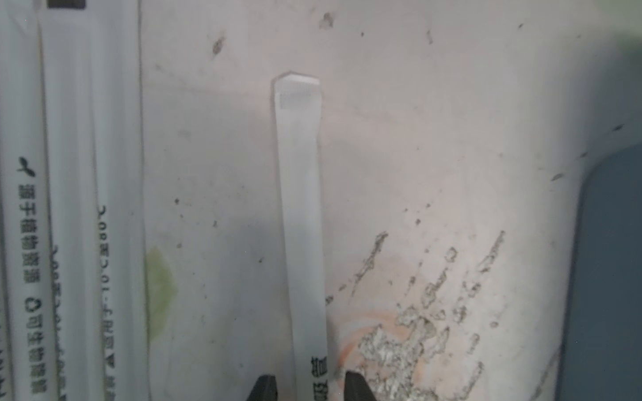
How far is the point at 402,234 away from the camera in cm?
10.6

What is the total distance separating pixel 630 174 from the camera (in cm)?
10.8

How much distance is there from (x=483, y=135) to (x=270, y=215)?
8.0cm

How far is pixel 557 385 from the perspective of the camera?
116mm

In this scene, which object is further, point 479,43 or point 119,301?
point 479,43

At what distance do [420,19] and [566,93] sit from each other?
6.1 cm

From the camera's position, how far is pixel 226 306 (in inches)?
3.75

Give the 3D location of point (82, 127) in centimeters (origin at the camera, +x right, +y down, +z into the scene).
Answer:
(-7.3, -2.1, 8.8)

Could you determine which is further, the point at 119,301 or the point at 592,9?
the point at 592,9

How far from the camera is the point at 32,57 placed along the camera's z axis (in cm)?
8.6

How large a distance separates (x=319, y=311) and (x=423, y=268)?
40mm

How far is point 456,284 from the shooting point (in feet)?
0.358

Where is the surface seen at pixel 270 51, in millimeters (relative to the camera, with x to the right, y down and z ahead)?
(-17, -45, 98)

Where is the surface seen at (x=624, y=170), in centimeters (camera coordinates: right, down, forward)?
(10.6, -1.0, 10.9)

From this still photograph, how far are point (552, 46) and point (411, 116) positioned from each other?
5.9 centimetres

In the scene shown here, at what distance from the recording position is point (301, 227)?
0.099 meters

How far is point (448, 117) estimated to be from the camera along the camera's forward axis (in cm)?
10.8

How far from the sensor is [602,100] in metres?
0.117

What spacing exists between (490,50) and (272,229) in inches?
3.82

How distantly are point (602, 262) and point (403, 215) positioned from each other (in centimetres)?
6.9
